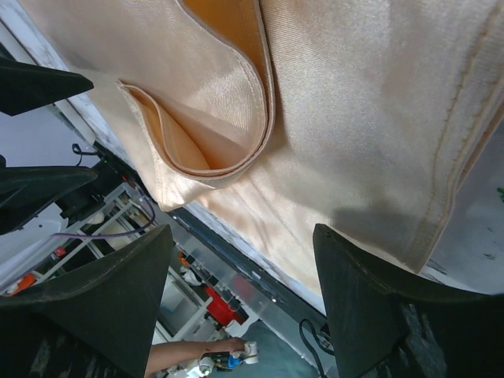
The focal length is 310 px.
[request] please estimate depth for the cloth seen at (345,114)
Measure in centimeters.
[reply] Approx. 9.6 cm.
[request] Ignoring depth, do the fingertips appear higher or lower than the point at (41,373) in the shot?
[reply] Higher.
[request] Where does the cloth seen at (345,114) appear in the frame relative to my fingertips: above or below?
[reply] Above.
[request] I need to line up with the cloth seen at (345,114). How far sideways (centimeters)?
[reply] 3.4 cm right.
